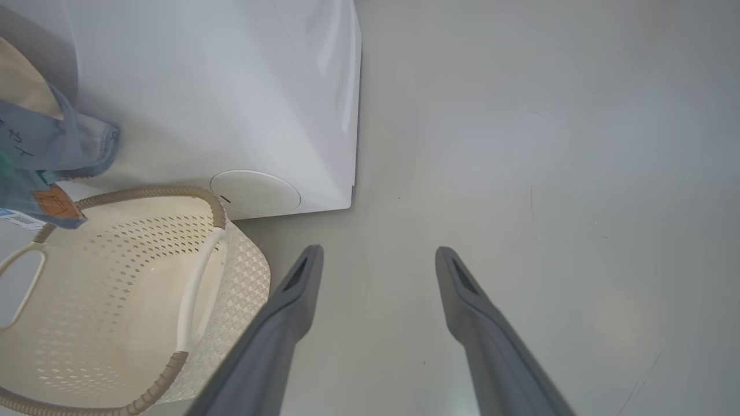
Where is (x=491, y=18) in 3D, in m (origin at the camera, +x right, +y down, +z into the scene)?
(0.241, -0.381, 0.552)

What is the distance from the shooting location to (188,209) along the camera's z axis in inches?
13.40

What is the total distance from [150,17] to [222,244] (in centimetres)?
18.6

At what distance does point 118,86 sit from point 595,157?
1.729 ft

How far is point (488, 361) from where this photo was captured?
2.45 inches

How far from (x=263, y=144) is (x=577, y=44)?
1.793 ft

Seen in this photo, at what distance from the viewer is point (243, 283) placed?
0.302 metres

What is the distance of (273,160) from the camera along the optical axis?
0.303 meters

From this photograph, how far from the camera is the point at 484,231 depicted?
359 mm

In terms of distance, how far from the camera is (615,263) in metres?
0.310

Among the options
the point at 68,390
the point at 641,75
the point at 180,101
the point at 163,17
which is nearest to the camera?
the point at 163,17

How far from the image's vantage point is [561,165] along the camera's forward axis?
37.8 cm

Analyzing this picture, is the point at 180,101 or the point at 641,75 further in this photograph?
the point at 641,75

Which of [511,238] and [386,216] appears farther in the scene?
[386,216]

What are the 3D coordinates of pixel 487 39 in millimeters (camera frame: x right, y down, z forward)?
(220, -320, 525)

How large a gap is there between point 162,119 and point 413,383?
357mm

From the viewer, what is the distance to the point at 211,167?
0.313 meters

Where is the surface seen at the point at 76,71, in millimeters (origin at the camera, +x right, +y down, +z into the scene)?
(-227, -106, 204)

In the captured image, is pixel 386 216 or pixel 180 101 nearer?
pixel 180 101

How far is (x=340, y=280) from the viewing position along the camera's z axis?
370 mm

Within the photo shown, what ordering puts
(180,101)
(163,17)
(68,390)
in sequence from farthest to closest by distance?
(68,390) → (180,101) → (163,17)

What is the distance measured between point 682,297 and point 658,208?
10.6cm

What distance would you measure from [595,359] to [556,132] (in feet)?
0.968
